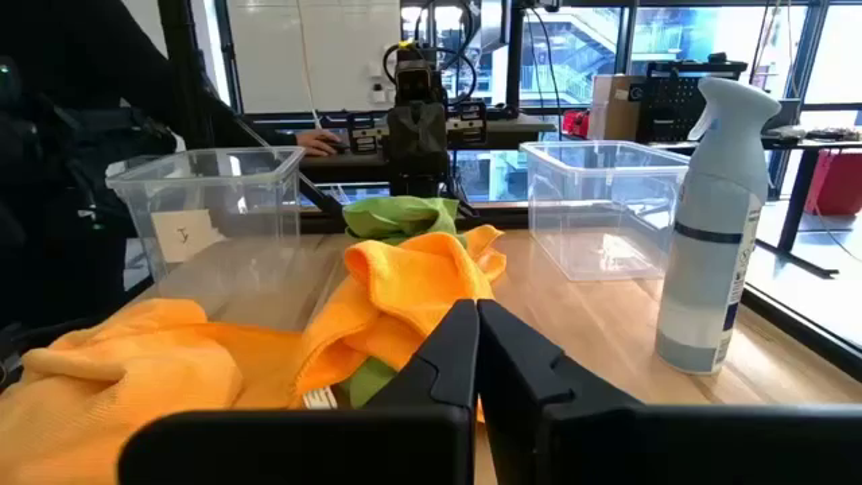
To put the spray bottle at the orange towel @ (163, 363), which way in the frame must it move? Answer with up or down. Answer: Down.
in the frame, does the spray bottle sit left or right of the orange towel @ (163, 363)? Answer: Right.
